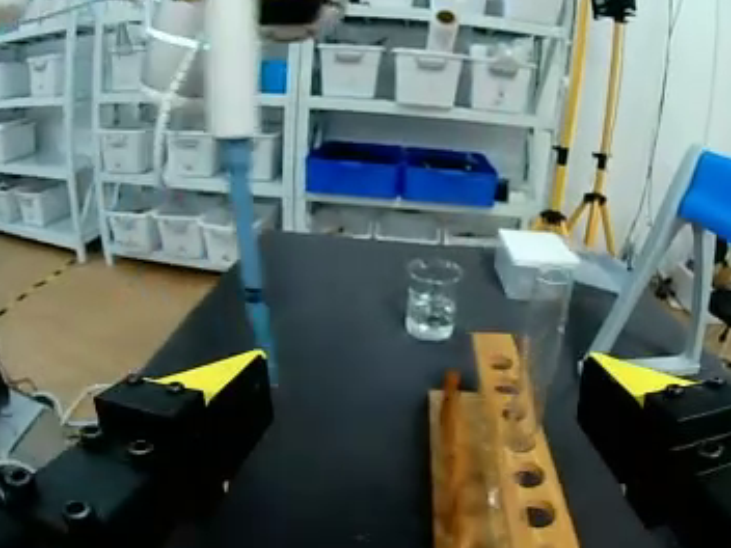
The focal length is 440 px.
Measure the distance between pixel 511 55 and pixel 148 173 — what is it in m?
1.86

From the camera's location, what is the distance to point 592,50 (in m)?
1.95

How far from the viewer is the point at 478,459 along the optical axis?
32.7 cm

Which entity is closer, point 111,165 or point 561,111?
point 561,111

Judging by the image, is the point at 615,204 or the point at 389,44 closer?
the point at 389,44

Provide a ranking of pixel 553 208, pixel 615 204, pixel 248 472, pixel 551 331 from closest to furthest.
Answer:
pixel 551 331, pixel 248 472, pixel 553 208, pixel 615 204

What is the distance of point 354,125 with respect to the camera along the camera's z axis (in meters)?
2.36

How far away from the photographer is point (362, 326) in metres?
0.55

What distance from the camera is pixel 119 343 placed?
65.31 inches

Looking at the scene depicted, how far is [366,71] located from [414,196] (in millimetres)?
585

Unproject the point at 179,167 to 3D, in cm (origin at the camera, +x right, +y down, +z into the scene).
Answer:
(-95.8, -50.4, 204.1)

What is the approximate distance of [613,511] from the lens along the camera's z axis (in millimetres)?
273

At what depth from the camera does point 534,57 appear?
6.377 feet

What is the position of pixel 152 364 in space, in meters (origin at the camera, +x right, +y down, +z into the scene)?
(-0.234, 0.105, 0.434)

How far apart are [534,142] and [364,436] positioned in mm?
2172

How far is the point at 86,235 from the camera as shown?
2.30 meters

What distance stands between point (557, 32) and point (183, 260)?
213.8 cm
